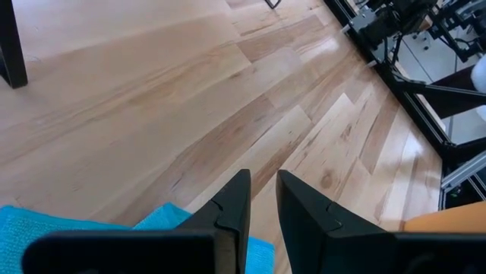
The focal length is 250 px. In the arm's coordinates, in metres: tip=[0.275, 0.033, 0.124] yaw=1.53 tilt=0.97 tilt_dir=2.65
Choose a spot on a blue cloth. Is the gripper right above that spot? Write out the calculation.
Blue cloth: at (26, 224)
Where the gripper would land: (169, 226)
Offset right in the picture ~ -0.098 m
Offset up in the picture ~ -0.008 m
Picture right, in the arm's axes = (cos(yaw), sin(yaw)) = (cos(1.53), sin(1.53)) = (0.041, 0.999)
Picture up, in the arm's axes = (-sin(yaw), cos(yaw)) = (-0.999, 0.041)
Move = offset right * picture right + offset up * picture up = -0.098 * (0.041, 0.999) + (-0.008) * (-0.999, 0.041) = (0.004, -0.098) m
New position = tip + move = (0.275, 0.033) + (0.004, -0.098) = (0.279, -0.065) m
Length of the move = sqrt(0.004**2 + (-0.098)**2) = 0.098 m
Lined up (within 0.02 m)? 0.098 >= 0.02, so no
